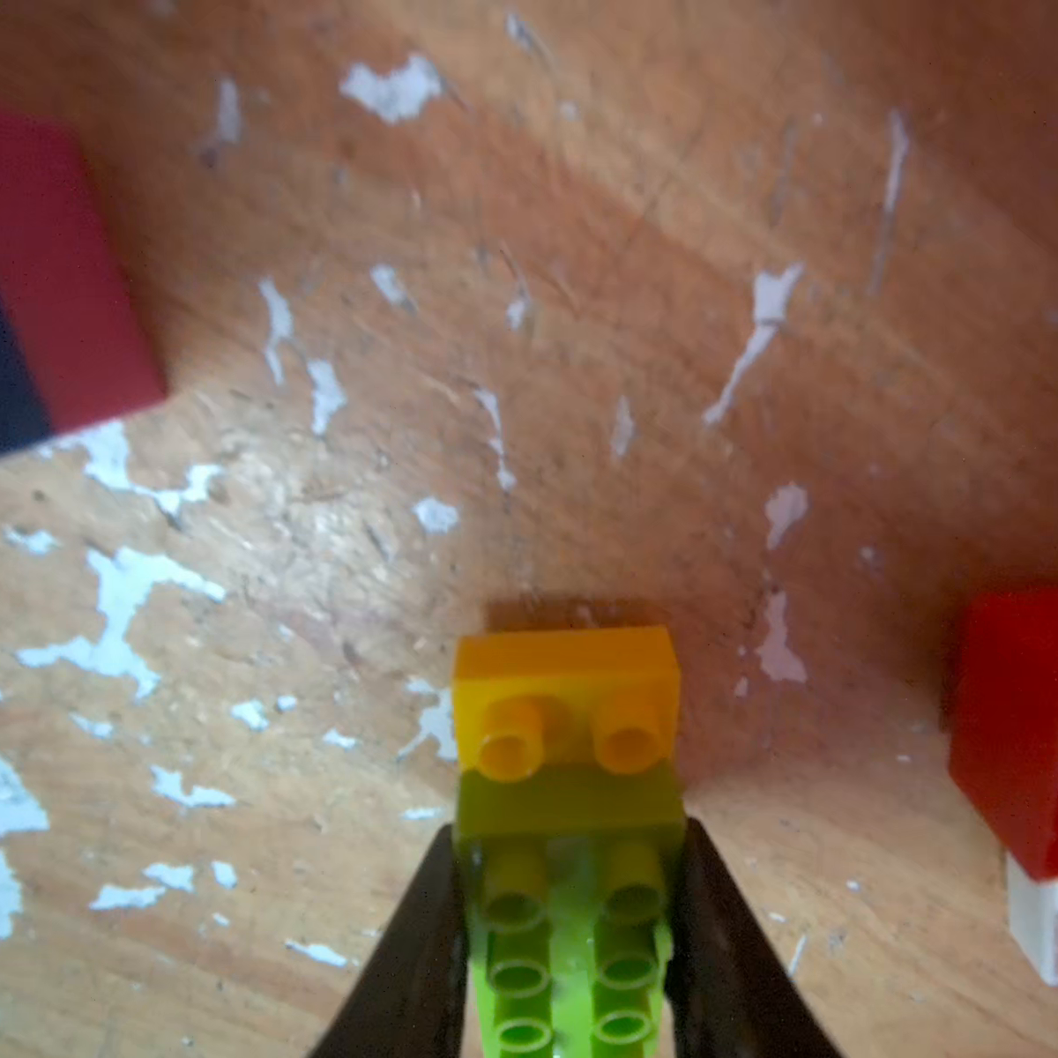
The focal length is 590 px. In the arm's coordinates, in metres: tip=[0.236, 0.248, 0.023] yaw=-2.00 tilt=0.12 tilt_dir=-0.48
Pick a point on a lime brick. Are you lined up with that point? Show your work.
Lime brick: at (570, 954)
Spot straight below the gripper: (574, 852)
Offset right in the picture ≈ 0.000 m
Offset up in the picture ≈ -0.008 m
Picture right, in the arm's axes = (cos(yaw), sin(yaw)) = (cos(-2.00), sin(-2.00)) = (-0.416, -0.909)
Picture up, in the arm's axes = (-sin(yaw), cos(yaw)) = (0.909, -0.416)
Move = offset right × picture right + offset up × picture up = 0.000 × (-0.416, -0.909) + (-0.008) × (0.909, -0.416) = (-0.007, 0.003) m
Target = tip + move = (0.236, 0.248) + (-0.007, 0.003) = (0.229, 0.251) m
Length of the move = √((-0.007)² + 0.003²) = 0.008 m
Lined up (within 0.02 m)? 0.008 < 0.02, so yes
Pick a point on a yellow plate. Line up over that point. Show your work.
Yellow plate: at (567, 679)
Spot straight below the gripper: (574, 852)
Offset right in the picture ≈ -0.001 m
Offset up in the picture ≈ 0.033 m
Picture right, in the arm's axes = (cos(yaw), sin(yaw)) = (cos(-2.00), sin(-2.00)) = (-0.416, -0.909)
Picture up, in the arm's axes = (-sin(yaw), cos(yaw)) = (0.909, -0.416)
Move = offset right × picture right + offset up × picture up = -0.001 × (-0.416, -0.909) + 0.033 × (0.909, -0.416) = (0.030, -0.013) m
Target = tip + move = (0.236, 0.248) + (0.030, -0.013) = (0.266, 0.235) m
Length of the move = √(0.030² + (-0.013)²) = 0.033 m
Lined up to begin with (within 0.02 m)? 0.033 ≥ 0.02, so no
